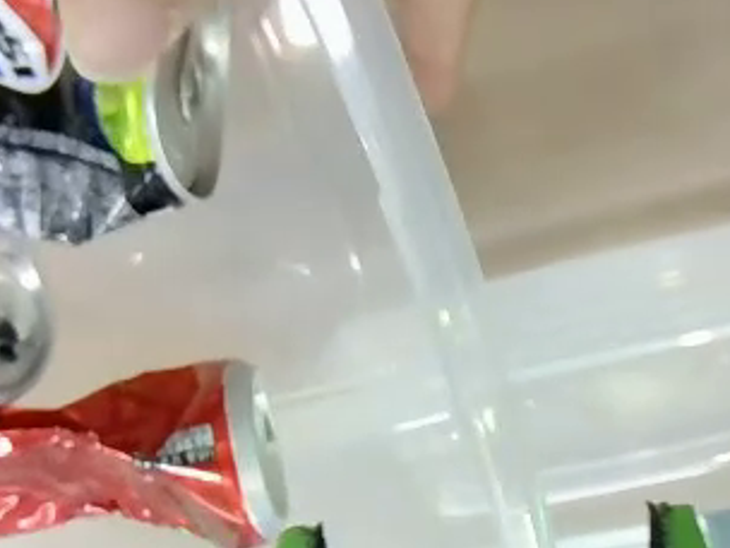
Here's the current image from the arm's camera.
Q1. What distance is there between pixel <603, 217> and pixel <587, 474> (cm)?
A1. approx. 17.4 centimetres

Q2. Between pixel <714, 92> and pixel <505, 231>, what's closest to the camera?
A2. pixel <714, 92>

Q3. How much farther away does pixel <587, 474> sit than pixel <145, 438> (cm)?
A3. approx. 27.1 centimetres

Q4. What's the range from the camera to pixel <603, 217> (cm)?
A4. approx. 39.3 centimetres

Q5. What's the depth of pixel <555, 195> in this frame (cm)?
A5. approx. 39.1 centimetres

